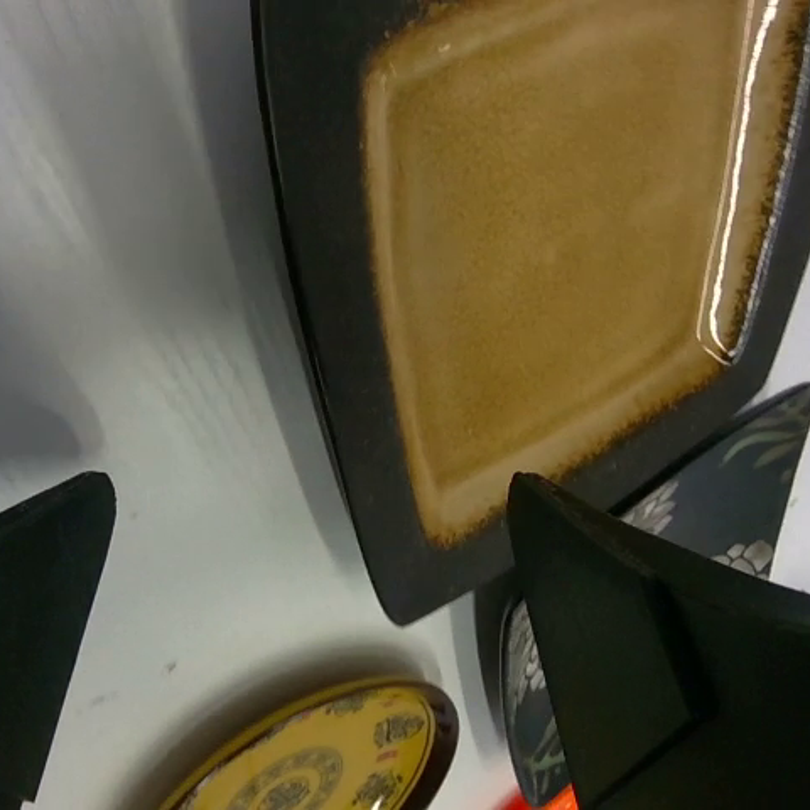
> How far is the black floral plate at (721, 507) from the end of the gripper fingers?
272 mm
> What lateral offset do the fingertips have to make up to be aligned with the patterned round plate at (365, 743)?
19 mm to the right
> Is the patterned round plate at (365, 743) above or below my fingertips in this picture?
below
